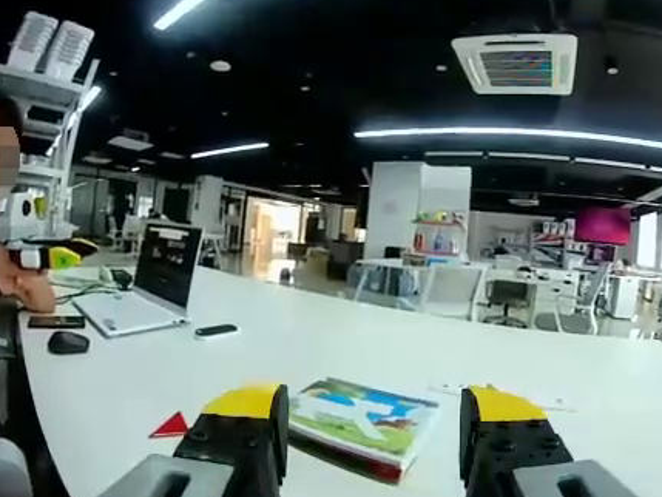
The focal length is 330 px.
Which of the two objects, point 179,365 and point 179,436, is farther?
point 179,365

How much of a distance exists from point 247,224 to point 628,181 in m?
6.324

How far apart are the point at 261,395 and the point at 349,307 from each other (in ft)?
3.811

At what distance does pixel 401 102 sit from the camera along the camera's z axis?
316.9cm

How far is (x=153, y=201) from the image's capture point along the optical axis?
4879mm

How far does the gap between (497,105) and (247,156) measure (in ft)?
12.031

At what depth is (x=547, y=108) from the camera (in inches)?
99.60

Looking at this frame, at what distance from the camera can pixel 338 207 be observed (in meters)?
5.112

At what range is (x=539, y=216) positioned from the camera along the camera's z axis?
4.491 m

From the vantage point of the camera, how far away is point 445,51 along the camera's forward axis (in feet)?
7.128

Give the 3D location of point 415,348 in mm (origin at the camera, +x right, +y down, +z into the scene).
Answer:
(219, 265, 812)

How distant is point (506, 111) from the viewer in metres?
2.838

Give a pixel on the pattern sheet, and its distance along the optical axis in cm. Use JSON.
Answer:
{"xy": [363, 422], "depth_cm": 40.1}

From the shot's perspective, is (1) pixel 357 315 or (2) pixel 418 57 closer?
(1) pixel 357 315

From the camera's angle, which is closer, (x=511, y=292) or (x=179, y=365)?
(x=179, y=365)

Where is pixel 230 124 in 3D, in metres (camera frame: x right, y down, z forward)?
(-1.441, -1.708, 4.186)

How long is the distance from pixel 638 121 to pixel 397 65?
2624 mm

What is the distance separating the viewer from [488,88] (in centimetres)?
234.7
